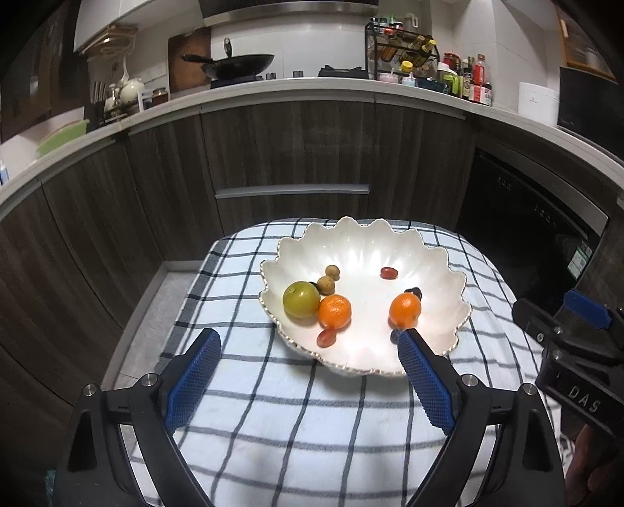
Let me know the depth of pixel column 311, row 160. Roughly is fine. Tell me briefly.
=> Maybe 77 cm.
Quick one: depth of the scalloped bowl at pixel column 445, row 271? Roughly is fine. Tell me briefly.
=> 32 cm or so.
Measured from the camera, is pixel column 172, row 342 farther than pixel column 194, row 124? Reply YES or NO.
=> NO
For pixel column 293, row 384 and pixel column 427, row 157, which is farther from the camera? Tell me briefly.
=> The farther one is pixel column 427, row 157.
